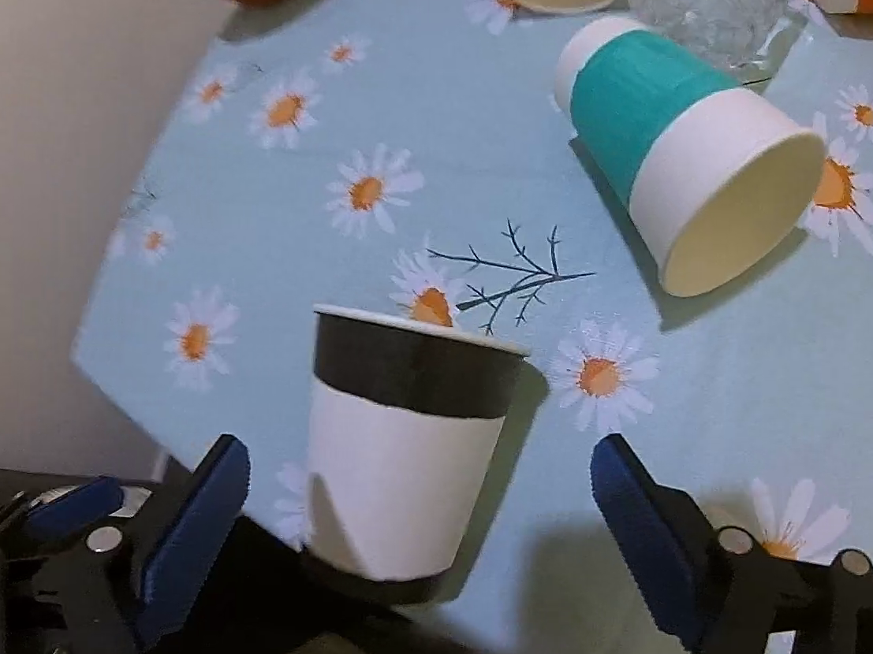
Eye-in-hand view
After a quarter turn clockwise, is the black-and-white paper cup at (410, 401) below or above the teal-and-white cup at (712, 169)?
Above
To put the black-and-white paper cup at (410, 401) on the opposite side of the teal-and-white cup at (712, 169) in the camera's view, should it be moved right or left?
Right
